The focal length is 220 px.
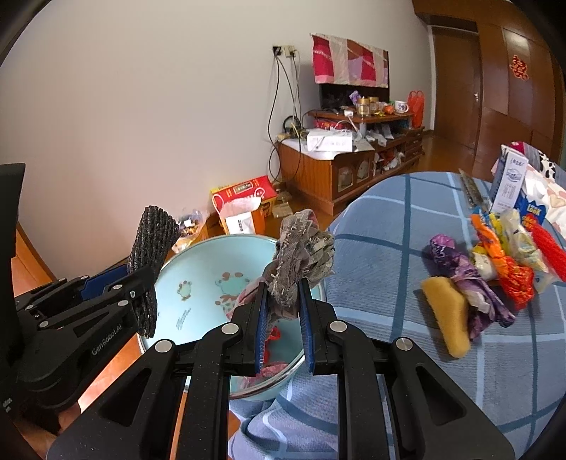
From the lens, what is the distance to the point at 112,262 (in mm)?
1062

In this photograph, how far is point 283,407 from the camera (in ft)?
0.54

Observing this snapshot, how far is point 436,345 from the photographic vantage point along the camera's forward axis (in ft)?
0.45

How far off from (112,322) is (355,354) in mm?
110

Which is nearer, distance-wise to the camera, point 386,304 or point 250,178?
point 386,304

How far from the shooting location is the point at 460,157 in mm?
2099

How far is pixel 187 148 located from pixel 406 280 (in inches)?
47.63

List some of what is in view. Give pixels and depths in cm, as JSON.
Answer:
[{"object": "yellow sponge", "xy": [450, 311], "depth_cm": 13.8}, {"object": "crumpled patterned cloth", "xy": [304, 250], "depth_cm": 12.2}]

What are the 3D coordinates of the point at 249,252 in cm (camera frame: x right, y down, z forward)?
(-4.4, 2.9, 31.5)

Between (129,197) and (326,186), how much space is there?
3.680 ft

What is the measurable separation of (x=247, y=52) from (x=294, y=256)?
4.531ft

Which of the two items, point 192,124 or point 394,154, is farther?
point 394,154

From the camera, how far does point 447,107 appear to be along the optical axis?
238.1cm

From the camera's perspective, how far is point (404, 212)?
11.21 inches

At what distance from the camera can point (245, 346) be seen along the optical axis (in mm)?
71

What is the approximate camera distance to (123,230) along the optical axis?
1.04m

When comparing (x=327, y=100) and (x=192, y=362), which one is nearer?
(x=192, y=362)

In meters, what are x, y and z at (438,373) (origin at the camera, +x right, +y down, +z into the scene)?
(0.051, 0.046, 0.045)
